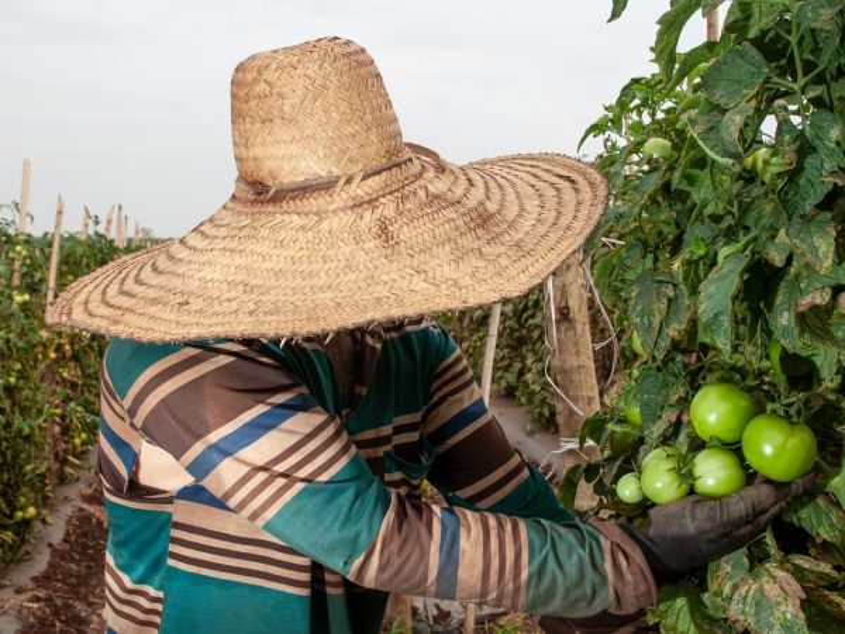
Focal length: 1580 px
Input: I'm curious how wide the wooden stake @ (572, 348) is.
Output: 0.2ft
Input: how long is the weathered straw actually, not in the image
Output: 2.1ft
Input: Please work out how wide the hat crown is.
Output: 0.6ft
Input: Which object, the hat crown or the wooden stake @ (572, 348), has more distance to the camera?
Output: The wooden stake
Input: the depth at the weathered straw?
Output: 5.8ft
